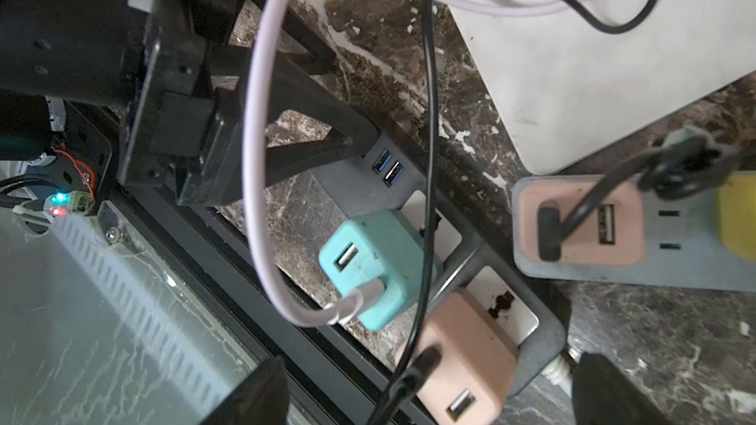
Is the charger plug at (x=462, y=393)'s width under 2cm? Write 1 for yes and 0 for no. 0
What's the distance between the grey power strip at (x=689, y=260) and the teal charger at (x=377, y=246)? approximately 12.9cm
